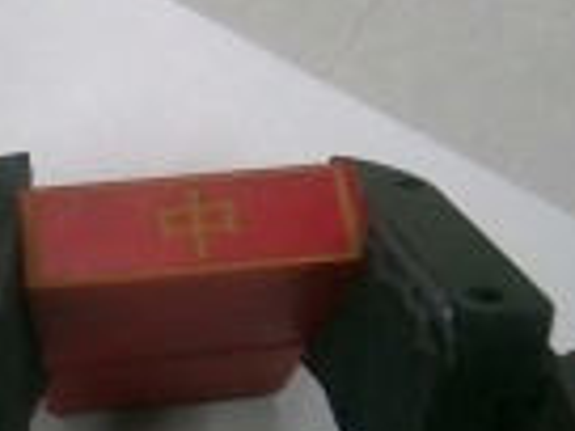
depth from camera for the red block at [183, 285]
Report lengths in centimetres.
7.9 centimetres
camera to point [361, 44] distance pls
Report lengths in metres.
0.151 metres
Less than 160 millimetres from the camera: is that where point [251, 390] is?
yep
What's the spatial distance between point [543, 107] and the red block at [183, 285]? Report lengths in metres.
0.090 metres
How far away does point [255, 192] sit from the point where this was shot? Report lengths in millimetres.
82 millimetres
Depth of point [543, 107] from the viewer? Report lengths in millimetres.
153 millimetres
